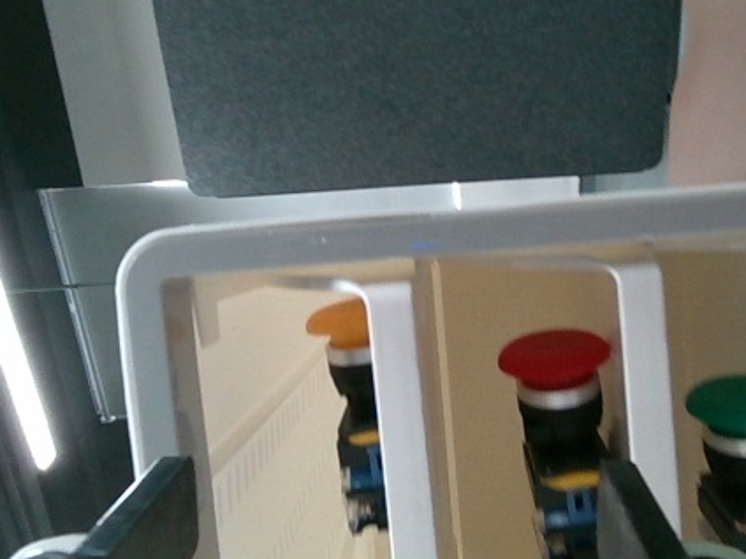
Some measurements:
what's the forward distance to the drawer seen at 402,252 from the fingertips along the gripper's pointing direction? Around 0.02 m forward.
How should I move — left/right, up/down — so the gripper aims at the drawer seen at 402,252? Correction is 0.00 m right and 0.06 m up.
